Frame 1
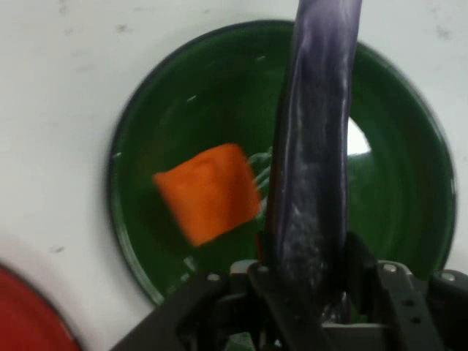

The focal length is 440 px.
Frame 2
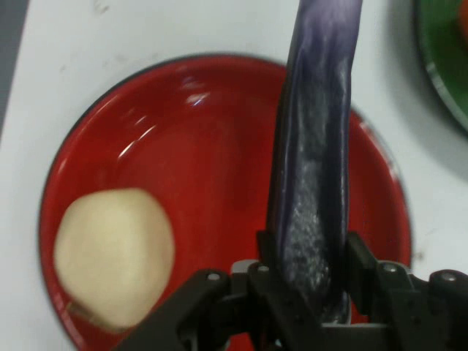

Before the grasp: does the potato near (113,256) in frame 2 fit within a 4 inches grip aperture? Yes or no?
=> Yes
